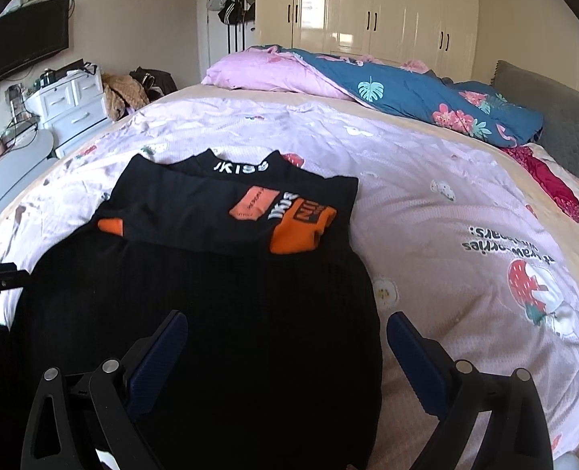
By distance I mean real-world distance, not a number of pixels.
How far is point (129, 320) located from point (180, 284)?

65 mm

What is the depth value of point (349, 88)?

925 mm

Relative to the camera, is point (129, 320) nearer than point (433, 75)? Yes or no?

yes

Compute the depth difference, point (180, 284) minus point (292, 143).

-283 mm

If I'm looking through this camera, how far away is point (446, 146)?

592 mm

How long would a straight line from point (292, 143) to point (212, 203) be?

264 mm

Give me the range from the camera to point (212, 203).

324 mm

